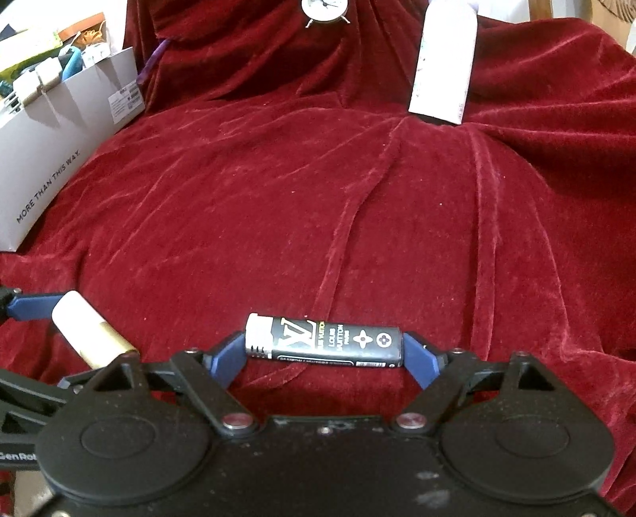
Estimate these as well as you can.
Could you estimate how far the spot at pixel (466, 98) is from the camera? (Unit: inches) around 11.2 in
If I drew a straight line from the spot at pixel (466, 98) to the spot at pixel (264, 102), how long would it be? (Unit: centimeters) around 24.0 cm
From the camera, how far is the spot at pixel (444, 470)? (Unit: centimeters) around 4.1 cm
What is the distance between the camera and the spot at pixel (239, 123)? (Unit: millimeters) around 281 mm
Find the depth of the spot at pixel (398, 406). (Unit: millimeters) around 128 mm
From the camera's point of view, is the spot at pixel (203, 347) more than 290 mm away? no
